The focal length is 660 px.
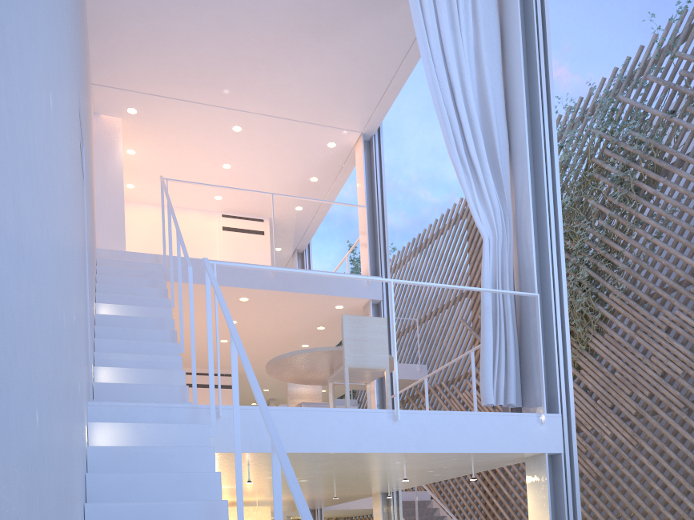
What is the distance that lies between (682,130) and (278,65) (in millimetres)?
2554

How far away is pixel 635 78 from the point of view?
5219 millimetres

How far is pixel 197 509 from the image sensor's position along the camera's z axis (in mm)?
1675

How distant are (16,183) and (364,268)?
4.19m

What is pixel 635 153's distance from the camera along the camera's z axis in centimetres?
498

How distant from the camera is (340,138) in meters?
5.26

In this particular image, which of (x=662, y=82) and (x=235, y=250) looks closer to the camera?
(x=662, y=82)

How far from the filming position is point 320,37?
4.40 metres

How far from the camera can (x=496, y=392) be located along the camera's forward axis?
280cm

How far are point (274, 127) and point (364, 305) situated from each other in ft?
4.31

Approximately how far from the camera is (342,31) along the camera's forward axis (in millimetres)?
4372

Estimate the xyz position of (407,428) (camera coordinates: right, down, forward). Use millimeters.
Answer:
(225, 603, 2446)

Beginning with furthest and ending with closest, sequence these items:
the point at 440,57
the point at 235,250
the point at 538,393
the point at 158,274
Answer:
the point at 235,250 > the point at 158,274 > the point at 440,57 > the point at 538,393

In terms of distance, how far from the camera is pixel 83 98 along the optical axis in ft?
10.0

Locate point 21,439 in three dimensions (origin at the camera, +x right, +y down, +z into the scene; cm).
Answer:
(-32, 17, 63)

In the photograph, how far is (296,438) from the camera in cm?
229

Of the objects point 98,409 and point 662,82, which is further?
point 662,82

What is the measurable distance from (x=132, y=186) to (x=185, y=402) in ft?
11.3

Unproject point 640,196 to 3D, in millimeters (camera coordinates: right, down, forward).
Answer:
(2002, -401, 4913)

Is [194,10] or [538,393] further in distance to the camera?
[194,10]

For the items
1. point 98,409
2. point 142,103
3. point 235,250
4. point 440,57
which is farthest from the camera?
point 235,250

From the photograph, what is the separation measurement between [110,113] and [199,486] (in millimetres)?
3606

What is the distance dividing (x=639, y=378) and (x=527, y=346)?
2020 mm
